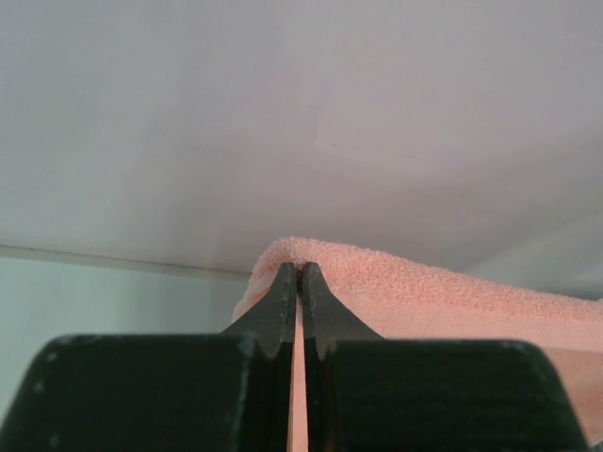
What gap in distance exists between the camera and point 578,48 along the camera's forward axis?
0.703 feet

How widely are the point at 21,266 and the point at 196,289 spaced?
0.194 metres

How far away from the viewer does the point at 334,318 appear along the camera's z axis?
9.0 cm

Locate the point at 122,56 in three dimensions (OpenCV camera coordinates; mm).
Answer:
(-106, -99, 215)

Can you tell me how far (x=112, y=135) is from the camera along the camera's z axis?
26.8 centimetres

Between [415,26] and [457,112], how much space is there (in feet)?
0.245

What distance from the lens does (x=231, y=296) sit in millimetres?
468

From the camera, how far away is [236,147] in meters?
0.280

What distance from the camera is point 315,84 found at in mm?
233

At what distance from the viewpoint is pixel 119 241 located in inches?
15.88

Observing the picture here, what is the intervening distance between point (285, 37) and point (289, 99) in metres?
0.043

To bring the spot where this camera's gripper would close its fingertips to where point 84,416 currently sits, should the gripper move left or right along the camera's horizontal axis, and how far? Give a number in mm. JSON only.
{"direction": "left", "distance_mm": 17}

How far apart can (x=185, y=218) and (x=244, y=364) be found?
0.348 metres

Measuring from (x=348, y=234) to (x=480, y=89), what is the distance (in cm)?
19.5

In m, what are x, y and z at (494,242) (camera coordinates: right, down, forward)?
(0.214, 0.017, 0.415)

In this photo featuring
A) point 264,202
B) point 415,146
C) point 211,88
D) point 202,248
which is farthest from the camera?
point 202,248

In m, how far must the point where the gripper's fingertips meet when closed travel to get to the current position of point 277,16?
0.139

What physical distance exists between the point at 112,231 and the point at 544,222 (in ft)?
1.464

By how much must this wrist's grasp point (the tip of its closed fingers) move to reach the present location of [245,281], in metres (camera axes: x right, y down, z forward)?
(-0.074, 0.052, 0.334)

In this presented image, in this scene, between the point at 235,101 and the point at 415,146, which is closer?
the point at 235,101

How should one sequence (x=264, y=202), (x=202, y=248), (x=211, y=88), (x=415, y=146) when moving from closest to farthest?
(x=211, y=88) → (x=415, y=146) → (x=264, y=202) → (x=202, y=248)

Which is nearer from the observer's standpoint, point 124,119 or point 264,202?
point 124,119

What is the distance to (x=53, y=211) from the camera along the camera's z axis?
0.351m

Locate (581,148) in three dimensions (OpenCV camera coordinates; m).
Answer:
(0.216, -0.061, 0.285)

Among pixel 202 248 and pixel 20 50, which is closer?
pixel 20 50

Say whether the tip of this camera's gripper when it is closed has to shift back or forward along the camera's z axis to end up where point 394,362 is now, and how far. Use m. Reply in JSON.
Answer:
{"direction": "back", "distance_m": 0.115}

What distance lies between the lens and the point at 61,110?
24.9 cm
